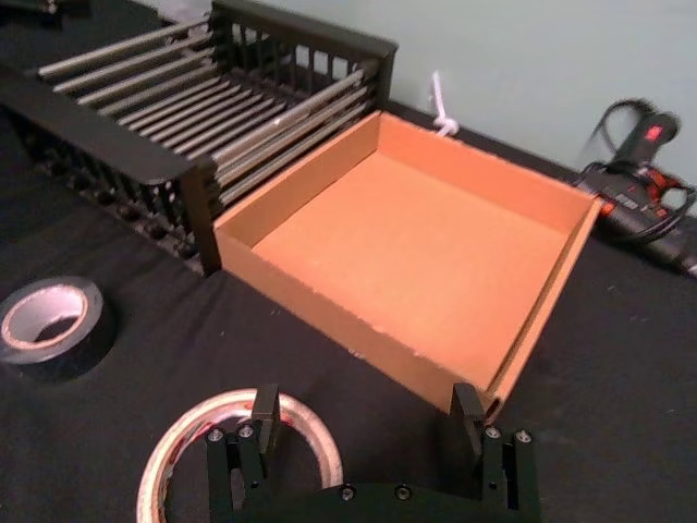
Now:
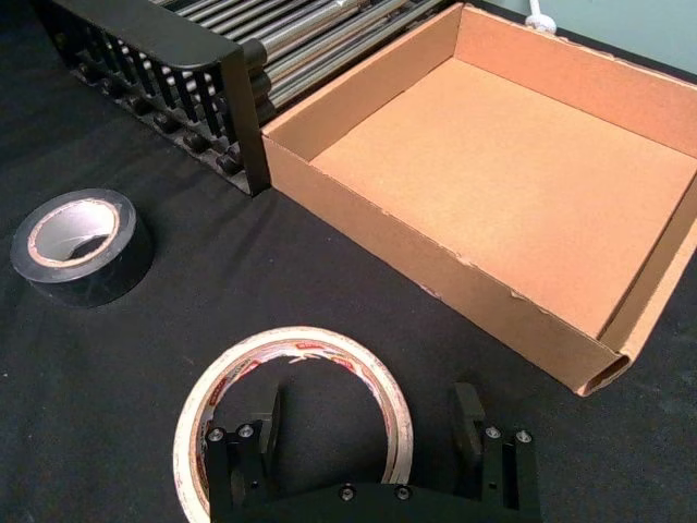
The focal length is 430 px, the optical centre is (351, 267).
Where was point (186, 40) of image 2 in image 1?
[151, 160]
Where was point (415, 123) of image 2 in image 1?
[344, 210]
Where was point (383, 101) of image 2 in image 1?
[317, 192]
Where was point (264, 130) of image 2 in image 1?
[215, 223]
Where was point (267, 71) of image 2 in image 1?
[217, 178]
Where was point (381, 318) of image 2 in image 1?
[316, 378]
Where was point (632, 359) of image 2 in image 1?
[502, 401]
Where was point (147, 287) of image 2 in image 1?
[111, 361]
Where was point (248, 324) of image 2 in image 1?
[203, 389]
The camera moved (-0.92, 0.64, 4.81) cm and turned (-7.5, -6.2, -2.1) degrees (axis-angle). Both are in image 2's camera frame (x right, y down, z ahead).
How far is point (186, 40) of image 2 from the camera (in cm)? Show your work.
Same point in image 1: (151, 160)
Lens distortion: small
With the camera's turn undone = (151, 160) rotated by (7.5, 6.2, 2.1) degrees = (203, 97)
Parallax in y = 97 - 40 = 57 px
Pixels from centre = 97 - 267 = -170 px
Depth = (focal length * move down - pixels from centre * move ahead) / parallax = (430 * 0.64 - (-170) * 4.81) / 57 = (275.2 - (-817.7)) / 57 = 1092.9 / 57 = 19.2 cm
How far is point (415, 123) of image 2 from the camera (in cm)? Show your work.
Same point in image 1: (344, 210)
Lens distortion: small
With the camera's turn undone = (344, 210) rotated by (7.5, 6.2, 2.1) degrees = (394, 152)
Parallax in y = 152 - 123 = 29 px
Pixels from centre = 152 - 267 = -115 px
Depth = (focal length * move down - pixels from centre * move ahead) / parallax = (430 * 0.64 - (-115) * 4.81) / 29 = (275.2 - (-553.15)) / 29 = 828.35 / 29 = 28.6 cm
